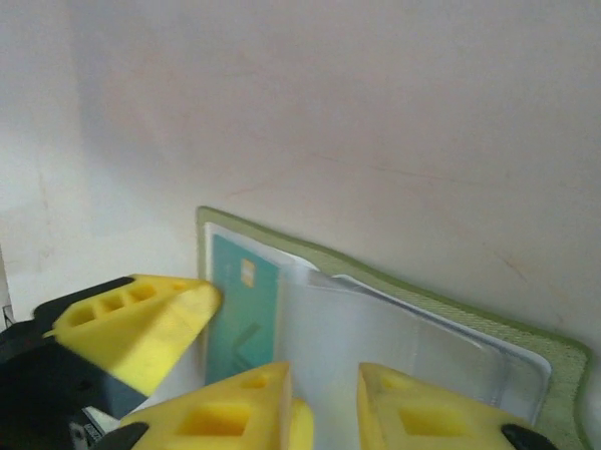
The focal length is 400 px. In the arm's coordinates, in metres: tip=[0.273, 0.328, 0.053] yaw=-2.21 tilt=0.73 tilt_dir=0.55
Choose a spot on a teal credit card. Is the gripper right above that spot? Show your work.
Teal credit card: at (242, 331)
Going straight down, the gripper lands at: (404, 327)
Offset right in the image ≈ -0.082 m
Offset up in the image ≈ -0.027 m
Image right, in the arm's axes = (cos(yaw), sin(yaw)) = (cos(-2.21), sin(-2.21)) = (-0.597, -0.803)
Image up, in the arm's axes = (-sin(yaw), cos(yaw)) = (0.803, -0.597)
Move = offset right * image right + offset up * image up = -0.082 * (-0.597, -0.803) + (-0.027) * (0.803, -0.597) = (0.027, 0.082) m
Goal = tip + move = (0.273, 0.328) + (0.027, 0.082) = (0.300, 0.410) m
Length of the move = sqrt(0.027^2 + 0.082^2) = 0.086 m
Lined up (within 0.02 m)? 0.086 >= 0.02, so no
